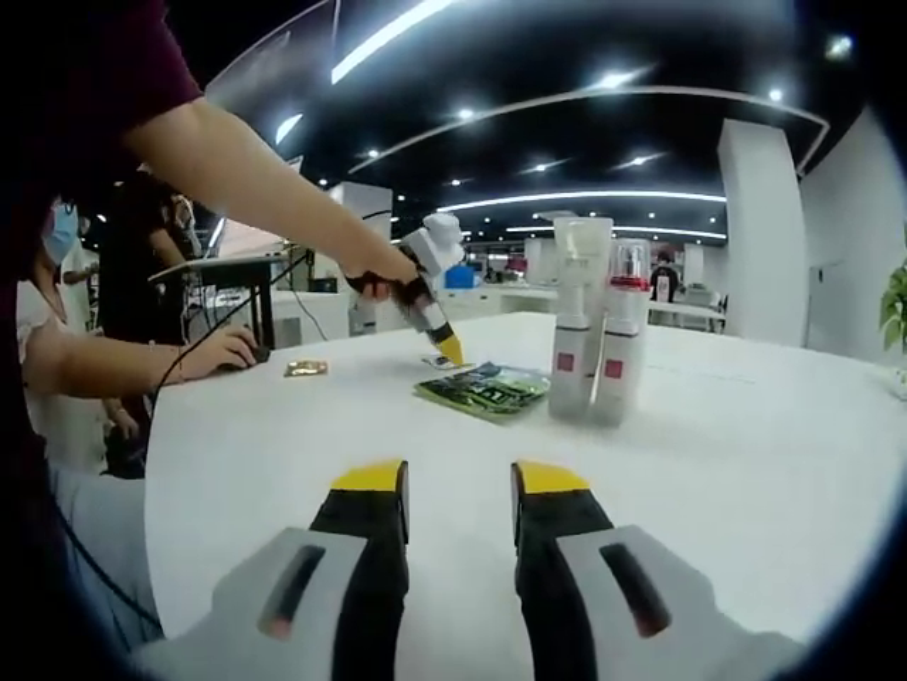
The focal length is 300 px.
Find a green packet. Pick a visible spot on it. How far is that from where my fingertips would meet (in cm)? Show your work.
Where the fingertips would meet: pixel (484, 455), depth ~ 12.8 cm
Green packet: pixel (496, 393), depth ~ 31.7 cm
Forward = object depth - fingertip depth = 31.7 - 12.8 = 18.9 cm
Right of the fingertips ~ 2.9 cm
Down from the fingertips ~ 1.0 cm
Distance = sqrt(forward**2 + right**2 + down**2) = sqrt(18.9**2 + 2.9**2 + 1.0**2) = 19.1 cm
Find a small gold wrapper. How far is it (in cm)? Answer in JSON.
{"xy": [306, 368], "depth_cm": 39.0}
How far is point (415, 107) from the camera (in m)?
2.59
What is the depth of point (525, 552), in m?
0.07
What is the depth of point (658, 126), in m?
2.16
